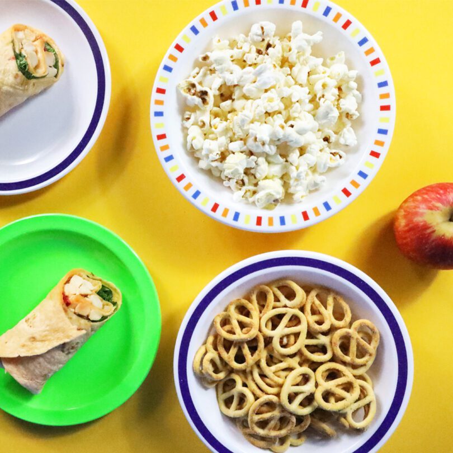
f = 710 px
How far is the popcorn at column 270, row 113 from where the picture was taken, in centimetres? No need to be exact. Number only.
55

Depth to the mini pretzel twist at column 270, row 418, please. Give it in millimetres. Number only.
567

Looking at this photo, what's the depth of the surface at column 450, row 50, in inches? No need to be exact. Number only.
24

